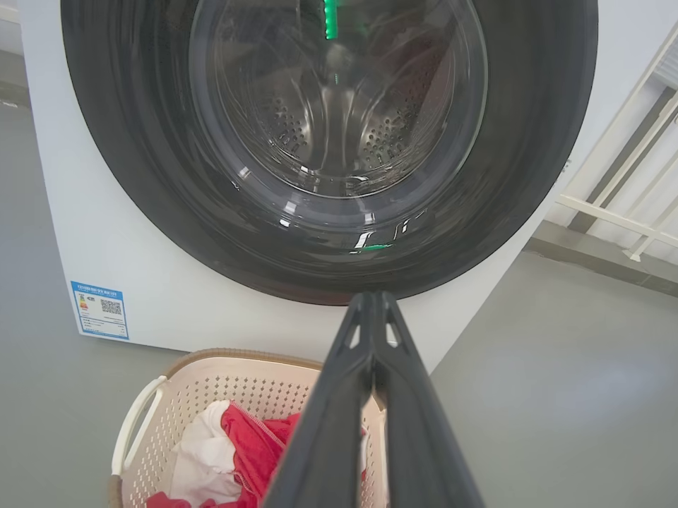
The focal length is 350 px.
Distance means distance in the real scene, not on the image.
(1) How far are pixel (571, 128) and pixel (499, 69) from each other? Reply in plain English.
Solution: 9.1 cm
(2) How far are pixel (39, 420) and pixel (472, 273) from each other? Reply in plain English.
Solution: 60.4 cm
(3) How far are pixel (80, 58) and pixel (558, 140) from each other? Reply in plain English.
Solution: 44.7 cm
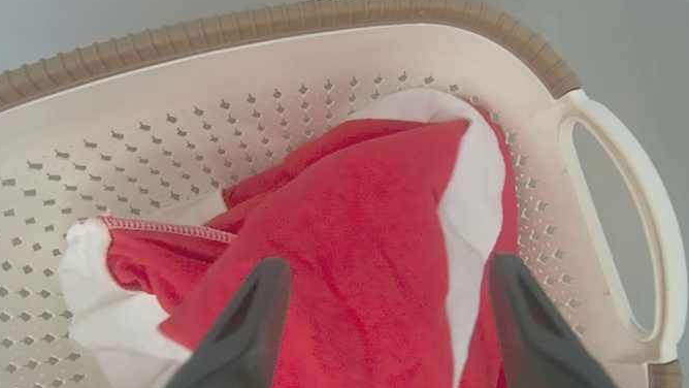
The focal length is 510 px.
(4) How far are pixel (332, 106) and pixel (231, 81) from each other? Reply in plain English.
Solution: 4.9 cm
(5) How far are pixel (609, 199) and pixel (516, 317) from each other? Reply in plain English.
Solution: 29.8 cm
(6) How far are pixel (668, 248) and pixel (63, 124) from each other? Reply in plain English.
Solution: 22.4 cm
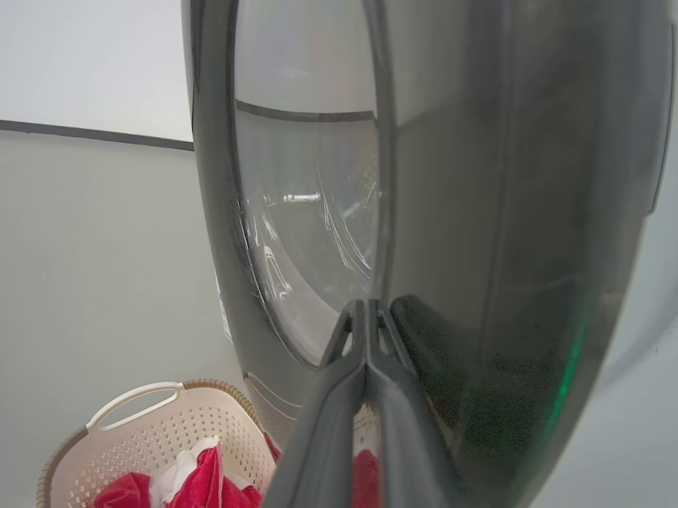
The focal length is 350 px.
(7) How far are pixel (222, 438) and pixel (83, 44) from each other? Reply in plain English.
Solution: 132.3 cm
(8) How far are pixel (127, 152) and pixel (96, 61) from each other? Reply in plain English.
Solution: 32.3 cm
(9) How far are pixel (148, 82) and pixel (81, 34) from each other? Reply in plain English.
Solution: 23.3 cm
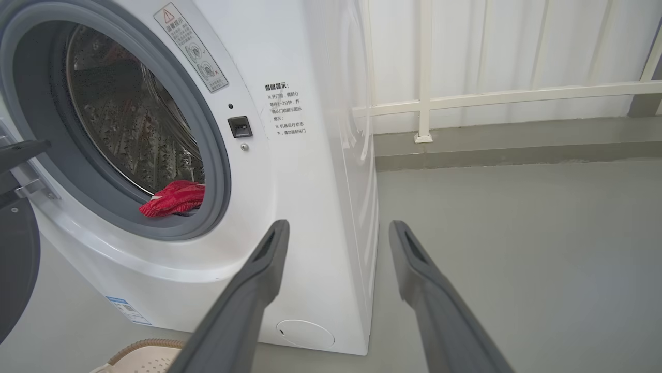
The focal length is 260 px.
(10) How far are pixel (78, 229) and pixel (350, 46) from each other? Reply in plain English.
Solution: 54.8 cm
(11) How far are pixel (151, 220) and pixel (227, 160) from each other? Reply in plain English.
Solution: 22.7 cm
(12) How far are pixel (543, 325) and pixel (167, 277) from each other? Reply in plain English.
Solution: 67.8 cm
